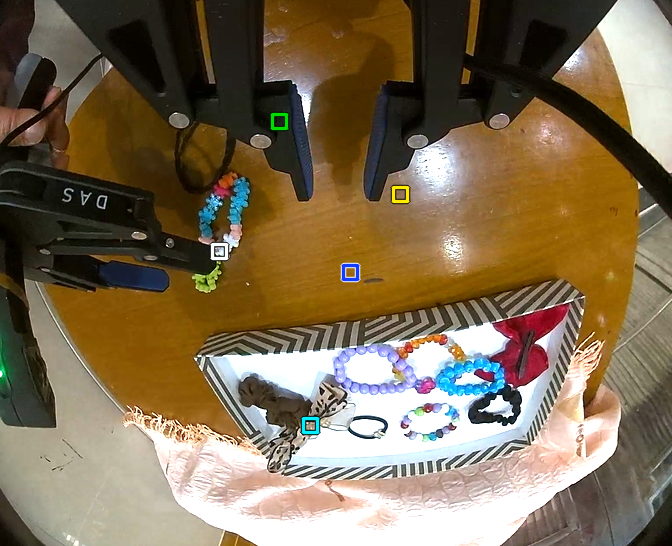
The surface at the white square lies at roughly 0.189m from the camera.
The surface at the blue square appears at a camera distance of 0.194m.
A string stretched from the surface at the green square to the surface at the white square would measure 0.140m.
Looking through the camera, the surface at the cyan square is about 0.250m away.
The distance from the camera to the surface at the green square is 0.072m.
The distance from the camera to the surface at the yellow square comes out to 0.167m.
